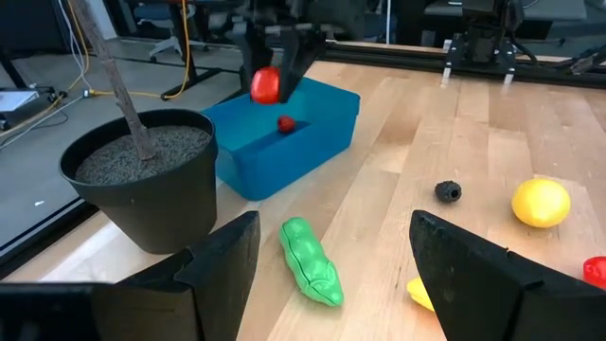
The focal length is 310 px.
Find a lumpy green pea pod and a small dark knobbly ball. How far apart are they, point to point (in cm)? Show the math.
Lumpy green pea pod: pixel (316, 278), depth ≈ 22.7 cm
Small dark knobbly ball: pixel (449, 192), depth ≈ 30.8 cm
Offset in the image plane ≈ 14.8 cm
Depth offset = 30.8 − 22.7 = 8.1 cm
Straight-line distance = √(offset in the image plane² + depth offset²) = √(14.8² + 8.1²) = 16.9 cm
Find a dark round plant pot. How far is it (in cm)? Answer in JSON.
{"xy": [161, 207], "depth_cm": 23.8}
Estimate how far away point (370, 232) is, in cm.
29.1
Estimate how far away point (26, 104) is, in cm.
270.0
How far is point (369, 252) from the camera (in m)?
0.272
